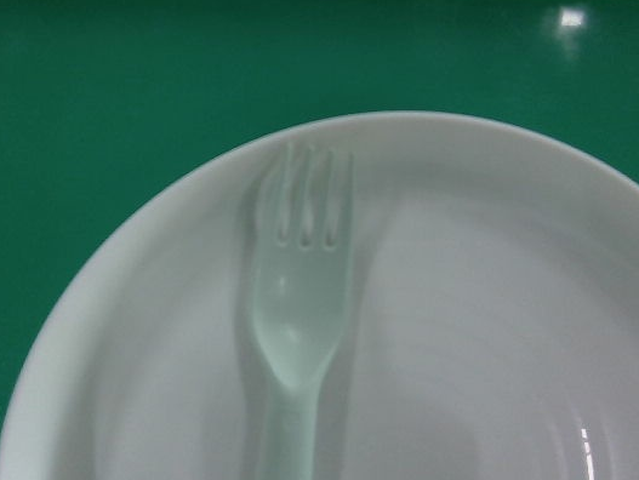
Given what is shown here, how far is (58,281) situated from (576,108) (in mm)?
144

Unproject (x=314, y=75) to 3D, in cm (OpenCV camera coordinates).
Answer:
(-0.1, -4.3, 14.8)

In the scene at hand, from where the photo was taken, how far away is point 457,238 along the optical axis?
0.479 feet

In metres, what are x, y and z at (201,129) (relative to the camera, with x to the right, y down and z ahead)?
(-0.031, -0.029, 0.147)

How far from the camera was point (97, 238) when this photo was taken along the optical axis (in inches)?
5.70

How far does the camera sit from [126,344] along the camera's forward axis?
0.137m

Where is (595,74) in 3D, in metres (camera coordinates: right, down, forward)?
(0.074, -0.044, 0.153)

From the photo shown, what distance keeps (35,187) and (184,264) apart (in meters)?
0.045

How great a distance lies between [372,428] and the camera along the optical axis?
14.3 cm

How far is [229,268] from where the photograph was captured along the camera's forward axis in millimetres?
142

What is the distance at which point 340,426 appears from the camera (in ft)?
0.467

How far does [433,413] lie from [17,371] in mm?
107

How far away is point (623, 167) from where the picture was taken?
0.152 m

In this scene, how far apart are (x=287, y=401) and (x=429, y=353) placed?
3.8 cm

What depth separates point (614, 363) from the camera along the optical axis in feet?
0.482

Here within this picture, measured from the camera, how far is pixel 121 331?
5.37 inches

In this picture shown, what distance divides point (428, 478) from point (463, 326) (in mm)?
39

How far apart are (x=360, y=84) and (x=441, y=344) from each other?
7.1 cm
